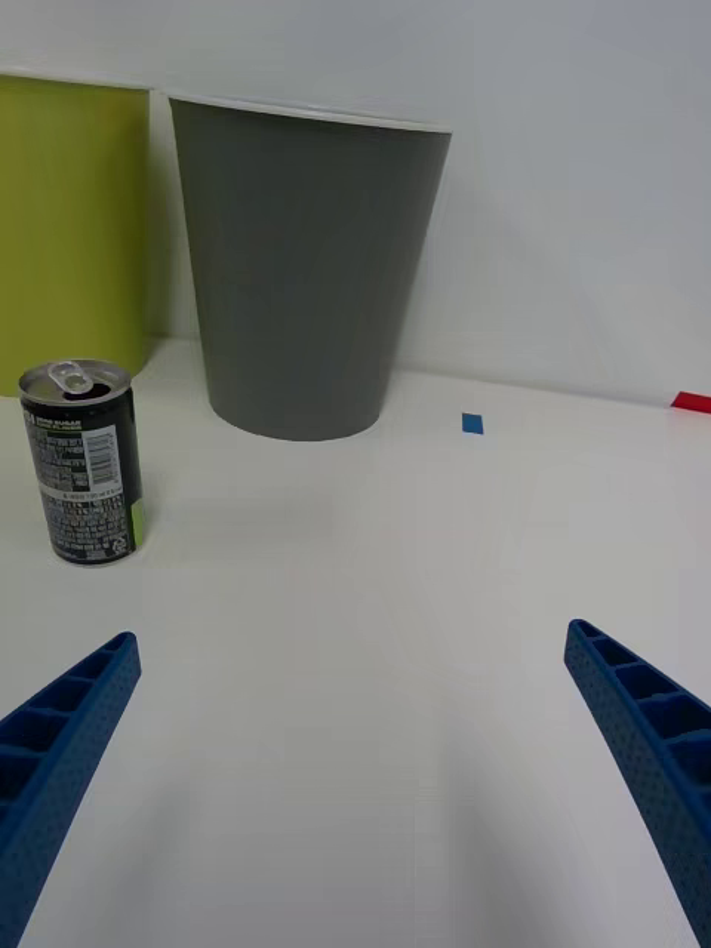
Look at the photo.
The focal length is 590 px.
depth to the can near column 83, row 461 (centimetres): 28.5
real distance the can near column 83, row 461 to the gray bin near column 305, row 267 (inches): 7.6
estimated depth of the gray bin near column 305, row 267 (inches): 15.1
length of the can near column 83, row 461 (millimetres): 110
